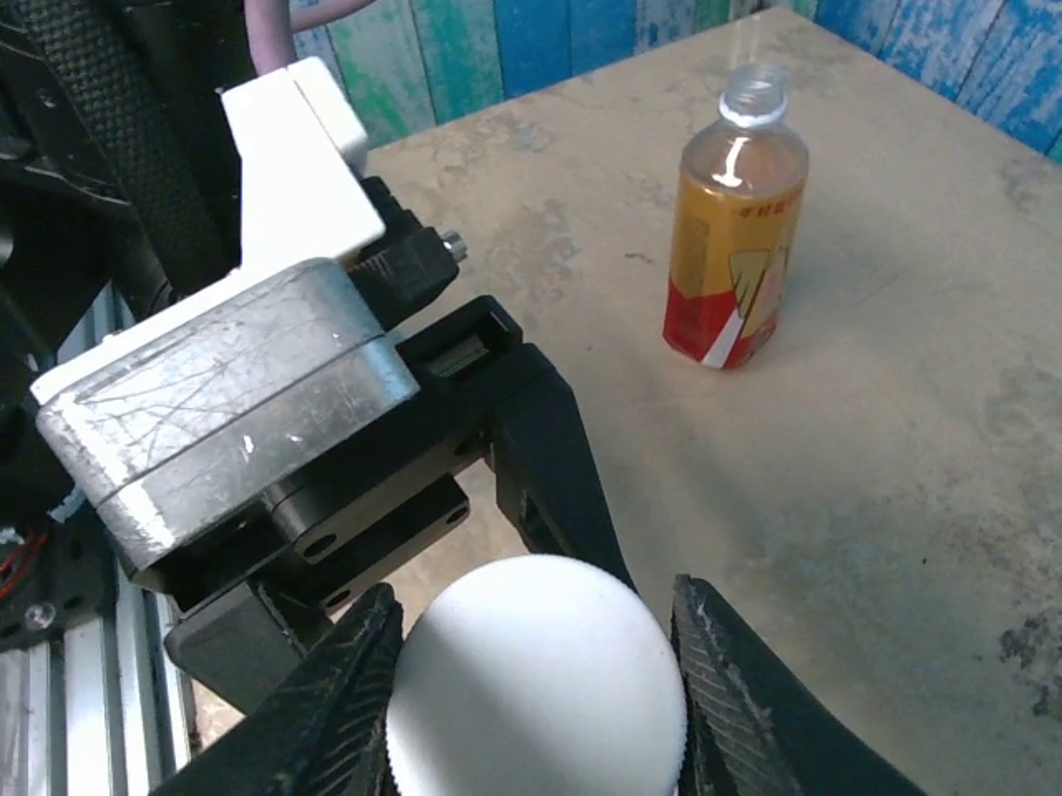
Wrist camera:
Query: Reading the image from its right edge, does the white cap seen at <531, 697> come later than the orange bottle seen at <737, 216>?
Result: yes
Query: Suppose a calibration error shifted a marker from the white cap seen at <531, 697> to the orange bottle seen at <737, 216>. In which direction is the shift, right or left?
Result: right
